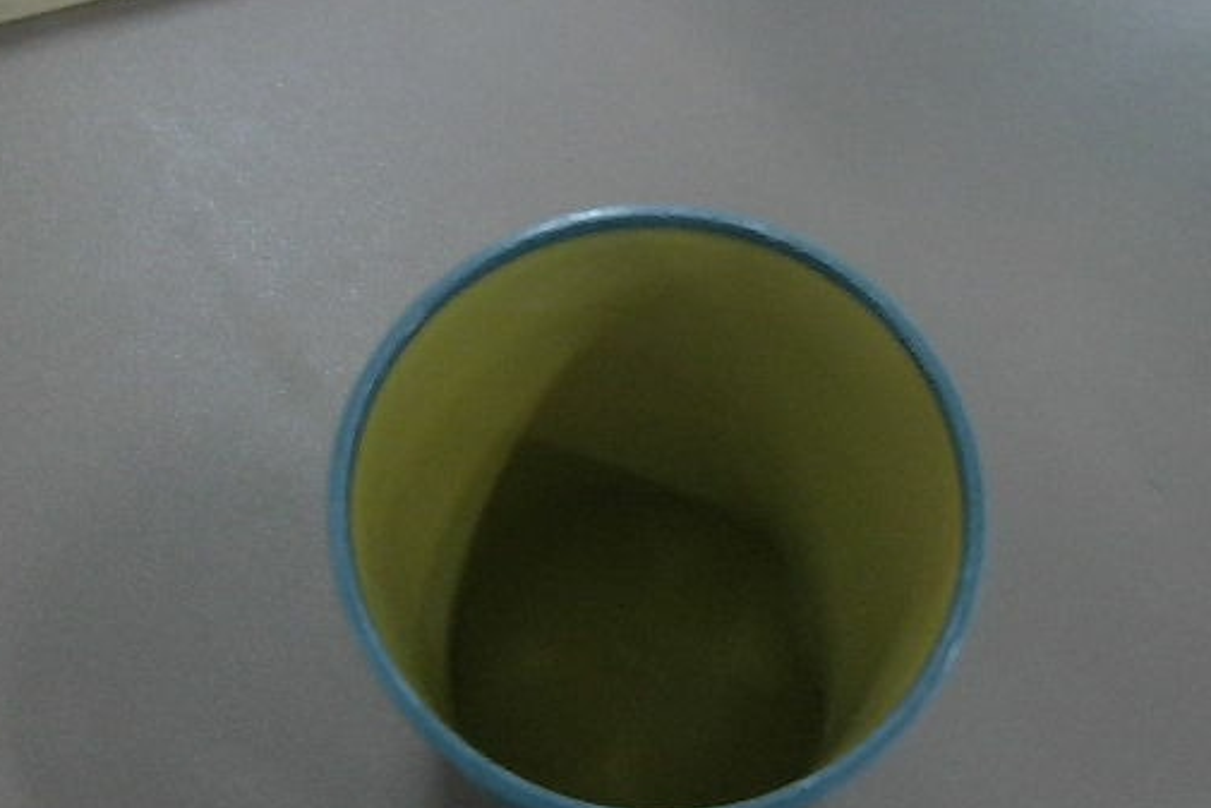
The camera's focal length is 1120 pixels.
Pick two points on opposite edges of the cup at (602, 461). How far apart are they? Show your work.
Real span: about 8.2 cm
Endpoints: (436, 286), (879, 752)
Span in pixels = sqrt((879 - 436)^2 + (752 - 286)^2) = 643 px
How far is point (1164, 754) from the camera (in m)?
0.25
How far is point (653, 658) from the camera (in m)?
0.22
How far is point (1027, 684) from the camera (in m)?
0.25
